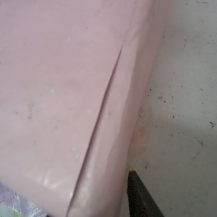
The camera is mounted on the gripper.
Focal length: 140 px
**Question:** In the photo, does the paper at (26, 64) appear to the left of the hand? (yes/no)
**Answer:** Yes.

